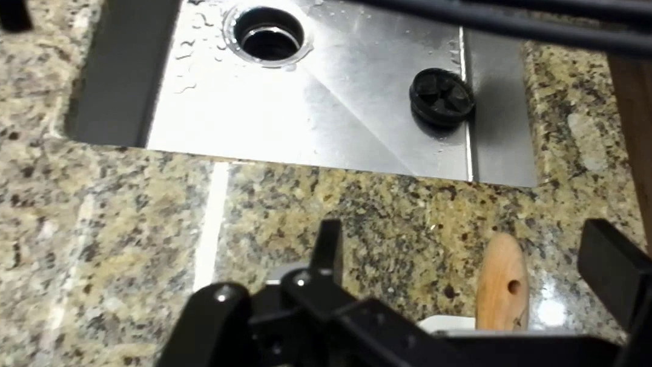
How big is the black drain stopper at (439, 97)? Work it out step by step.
Real span ≈ 8.7 cm
Opposite edges: (410, 86), (473, 111)
Apparent span = √((473 - 410)² + (111 - 86)²) = 68 px
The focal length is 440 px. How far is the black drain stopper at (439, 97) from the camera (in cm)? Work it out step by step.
Distance from the camera = focal length × real span / apparent span = 440 × 8.7 / 68 = 56.3 cm
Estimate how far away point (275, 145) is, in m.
0.530
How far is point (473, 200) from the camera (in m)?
0.372
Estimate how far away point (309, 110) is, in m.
0.558
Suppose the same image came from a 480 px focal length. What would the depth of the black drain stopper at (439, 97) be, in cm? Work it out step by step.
Distance from the camera = focal length × real span / apparent span = 480 × 8.7 / 68 = 61.4 cm
